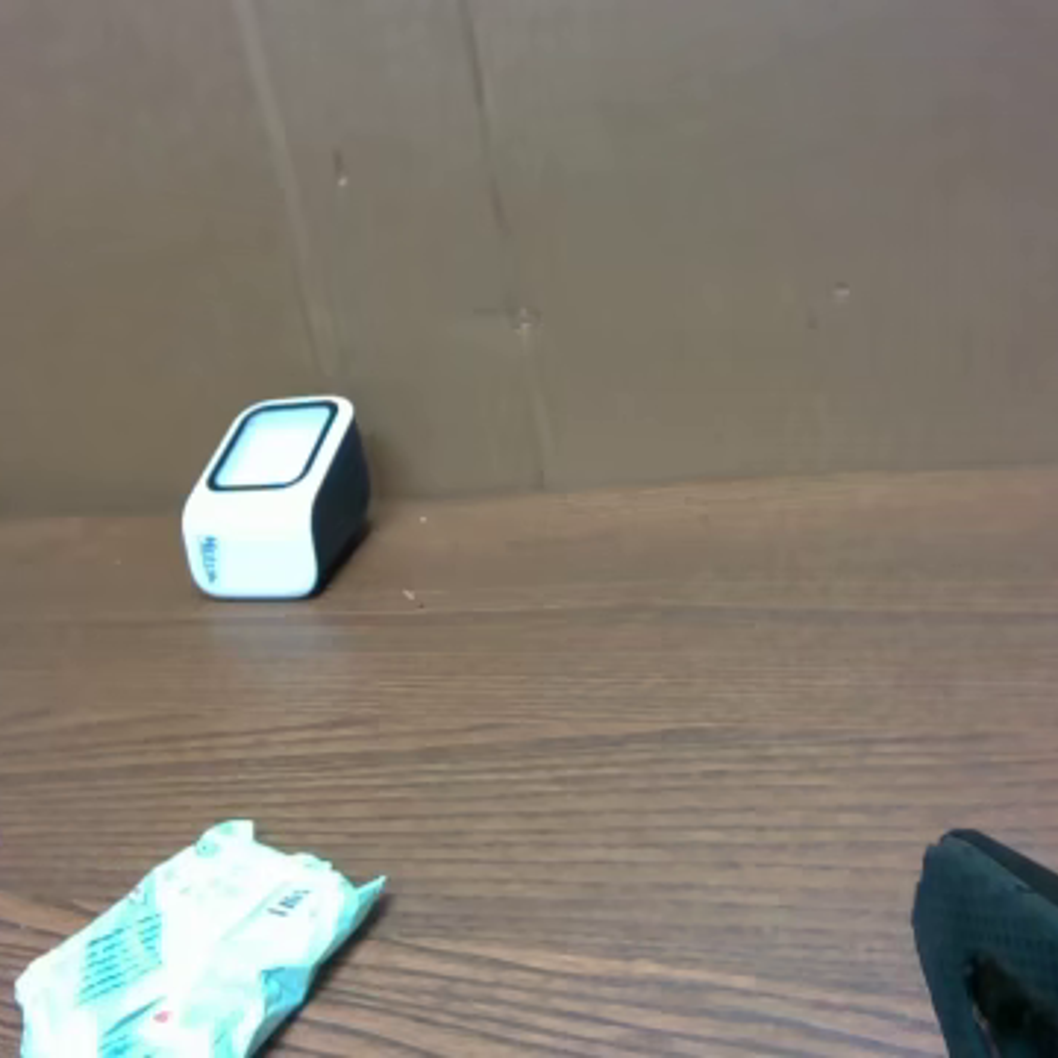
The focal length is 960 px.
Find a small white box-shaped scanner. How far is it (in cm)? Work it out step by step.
Location: (274, 524)
Edges: (189, 498), (368, 498)
Span in pixels = 368 - 189 = 179 px
True span ≈ 11.3 cm
Depth = focal length * true span / span in pixels = 960 * 11.3 / 179 = 60.6 cm
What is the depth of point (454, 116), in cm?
57.6
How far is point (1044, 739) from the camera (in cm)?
35.8
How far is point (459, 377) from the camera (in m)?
0.652
